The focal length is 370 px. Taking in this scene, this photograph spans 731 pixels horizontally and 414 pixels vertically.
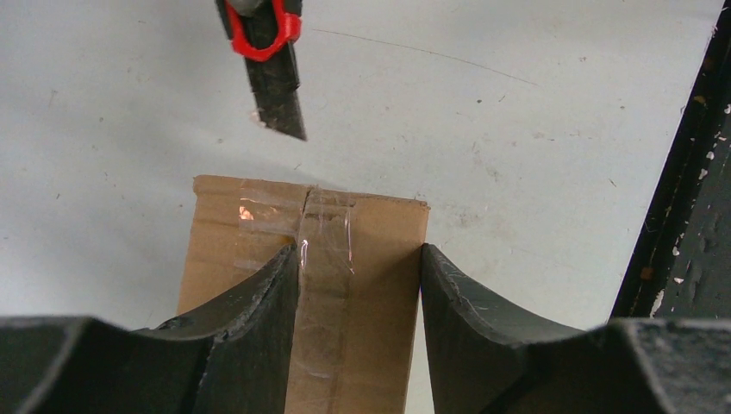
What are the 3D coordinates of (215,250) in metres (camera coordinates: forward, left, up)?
(0.153, 0.063, -0.018)

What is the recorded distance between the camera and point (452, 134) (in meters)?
0.277

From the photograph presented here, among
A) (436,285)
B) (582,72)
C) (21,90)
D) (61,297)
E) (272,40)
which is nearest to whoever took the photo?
(436,285)

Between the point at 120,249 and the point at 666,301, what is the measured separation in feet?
1.355

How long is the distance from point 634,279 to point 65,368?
0.941ft

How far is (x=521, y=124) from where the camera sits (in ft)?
0.880

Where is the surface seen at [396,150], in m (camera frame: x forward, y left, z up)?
(0.284, -0.021, 0.044)

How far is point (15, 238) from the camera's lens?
0.349 m

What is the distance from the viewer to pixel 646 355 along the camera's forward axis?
0.033 metres

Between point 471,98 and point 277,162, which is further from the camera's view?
point 277,162

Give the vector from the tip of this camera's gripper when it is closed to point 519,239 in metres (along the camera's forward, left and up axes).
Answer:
(0.105, -0.107, -0.004)

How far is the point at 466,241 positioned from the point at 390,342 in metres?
0.136

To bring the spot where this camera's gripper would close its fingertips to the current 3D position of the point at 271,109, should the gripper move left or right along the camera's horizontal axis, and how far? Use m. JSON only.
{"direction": "left", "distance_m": 0.036}

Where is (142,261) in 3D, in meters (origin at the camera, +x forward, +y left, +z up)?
(0.314, 0.192, -0.046)

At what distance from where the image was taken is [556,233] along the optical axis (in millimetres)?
250

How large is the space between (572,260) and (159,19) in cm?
42.2

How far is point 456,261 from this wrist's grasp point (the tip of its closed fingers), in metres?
0.130

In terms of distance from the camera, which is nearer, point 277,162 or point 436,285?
point 436,285

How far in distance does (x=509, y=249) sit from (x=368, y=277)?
147 millimetres

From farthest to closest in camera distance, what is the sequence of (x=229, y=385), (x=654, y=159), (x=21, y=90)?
(x=21, y=90) > (x=654, y=159) > (x=229, y=385)

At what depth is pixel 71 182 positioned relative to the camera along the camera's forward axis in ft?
1.137

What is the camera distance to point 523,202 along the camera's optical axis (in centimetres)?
25.8

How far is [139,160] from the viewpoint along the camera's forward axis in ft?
1.096

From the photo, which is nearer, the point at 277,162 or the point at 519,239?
the point at 519,239

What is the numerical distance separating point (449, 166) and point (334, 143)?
9.2 cm

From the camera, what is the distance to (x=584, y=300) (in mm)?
239

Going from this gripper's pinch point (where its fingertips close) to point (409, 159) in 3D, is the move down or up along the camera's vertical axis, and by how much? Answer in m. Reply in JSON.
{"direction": "up", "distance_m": 0.054}
